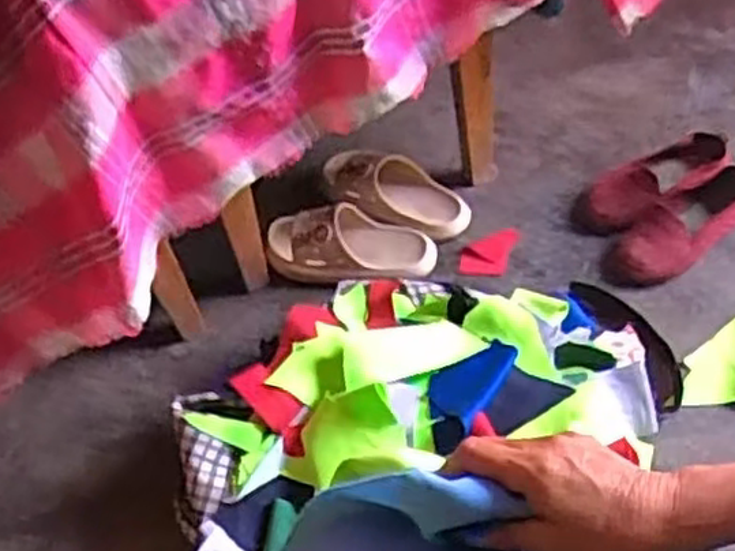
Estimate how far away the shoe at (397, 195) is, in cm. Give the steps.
Edge pixels: (323, 166), (471, 220)
Physical span across the view ≈ 21.3 cm
Span in pixels = √((471 − 323)² + (220 − 166)²) = 158 px
Focal length ≈ 920 px
Distance from the camera = focal length × physical span ÷ span in pixels = 920 × 21.3 ÷ 158 = 124.0 cm
